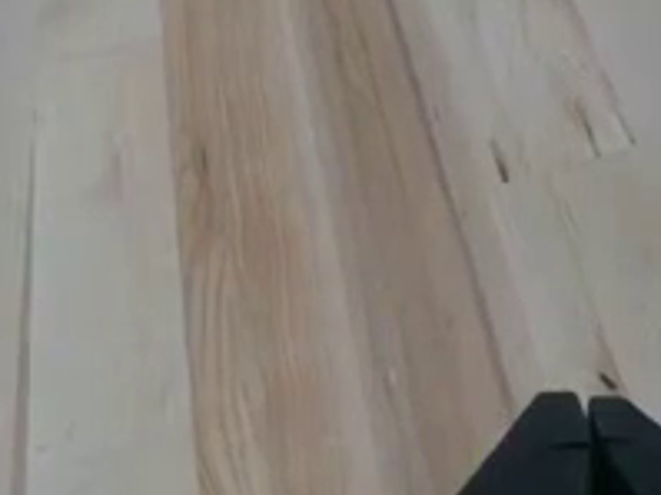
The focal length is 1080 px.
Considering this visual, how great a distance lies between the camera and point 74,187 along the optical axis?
1.089ft

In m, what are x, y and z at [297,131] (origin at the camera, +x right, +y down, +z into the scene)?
(-0.009, -0.034, 0.320)

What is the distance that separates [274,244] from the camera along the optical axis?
0.298 metres

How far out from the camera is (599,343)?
252 mm

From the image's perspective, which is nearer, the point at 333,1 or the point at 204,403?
the point at 204,403

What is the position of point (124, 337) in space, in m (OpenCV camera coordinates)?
(-0.052, 0.023, 0.293)

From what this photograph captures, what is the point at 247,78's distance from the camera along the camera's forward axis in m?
0.340

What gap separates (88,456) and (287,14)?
0.506 ft

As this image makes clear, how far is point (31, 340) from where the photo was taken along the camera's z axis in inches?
11.87

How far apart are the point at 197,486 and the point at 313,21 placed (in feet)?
0.514

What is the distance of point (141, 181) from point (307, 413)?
99 mm

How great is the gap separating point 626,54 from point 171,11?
15.3cm

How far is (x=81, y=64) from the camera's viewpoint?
14.37 inches

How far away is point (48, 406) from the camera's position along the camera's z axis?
0.287 meters

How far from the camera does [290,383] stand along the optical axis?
0.887 ft

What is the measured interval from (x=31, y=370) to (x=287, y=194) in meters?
0.081

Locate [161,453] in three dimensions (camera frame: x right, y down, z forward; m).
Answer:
(-0.040, 0.050, 0.269)

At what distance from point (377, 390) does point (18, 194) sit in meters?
0.136

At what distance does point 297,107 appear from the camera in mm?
326
